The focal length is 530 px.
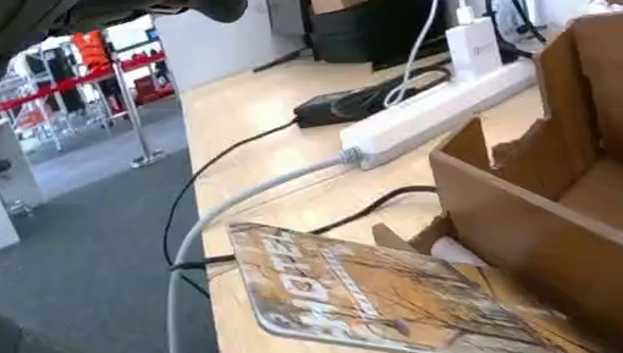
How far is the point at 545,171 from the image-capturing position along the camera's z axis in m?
0.187

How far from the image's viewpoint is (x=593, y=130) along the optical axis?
7.53 inches

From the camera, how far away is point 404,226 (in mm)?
316

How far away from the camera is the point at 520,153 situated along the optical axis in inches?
7.19

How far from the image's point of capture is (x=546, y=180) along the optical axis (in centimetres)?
18.7

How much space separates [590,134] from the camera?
19.1 cm

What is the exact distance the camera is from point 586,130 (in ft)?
0.624

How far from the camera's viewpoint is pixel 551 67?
0.595ft

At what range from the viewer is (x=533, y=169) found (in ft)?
0.606
